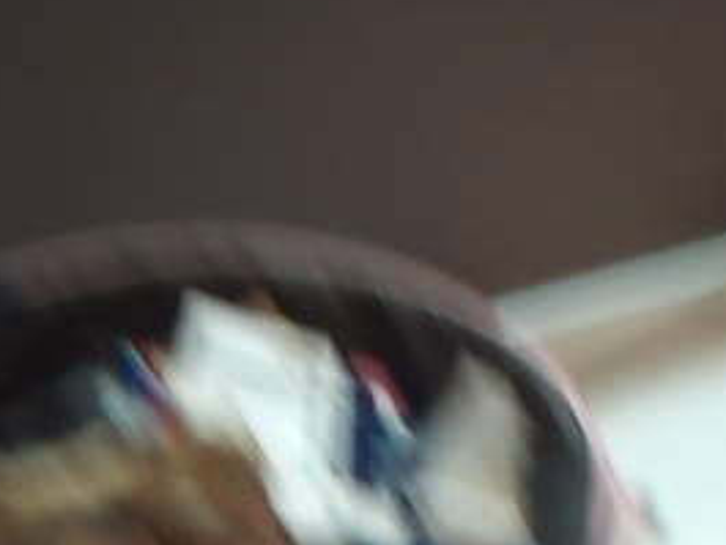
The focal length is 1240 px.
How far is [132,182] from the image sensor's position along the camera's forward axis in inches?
28.19

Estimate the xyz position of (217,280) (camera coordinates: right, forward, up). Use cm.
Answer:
(-5.6, 48.6, -0.3)

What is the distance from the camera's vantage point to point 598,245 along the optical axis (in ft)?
3.022

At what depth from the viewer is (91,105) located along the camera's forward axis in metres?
0.683

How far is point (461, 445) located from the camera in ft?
1.369

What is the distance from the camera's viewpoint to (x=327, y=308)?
48.1 cm

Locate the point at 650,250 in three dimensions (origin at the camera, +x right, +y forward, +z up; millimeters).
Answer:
(222, 952, 17)

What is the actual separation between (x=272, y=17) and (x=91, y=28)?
10.1 cm

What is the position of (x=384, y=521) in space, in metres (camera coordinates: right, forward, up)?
(0.007, 0.392, -0.080)

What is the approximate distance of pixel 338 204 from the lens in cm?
79.1

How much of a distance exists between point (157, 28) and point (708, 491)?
1.423 ft

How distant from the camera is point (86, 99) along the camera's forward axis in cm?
68.0

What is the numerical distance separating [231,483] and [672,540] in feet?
1.518

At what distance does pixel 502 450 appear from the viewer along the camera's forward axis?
1.363ft

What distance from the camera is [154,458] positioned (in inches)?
13.69

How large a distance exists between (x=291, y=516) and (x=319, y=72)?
41.1 centimetres
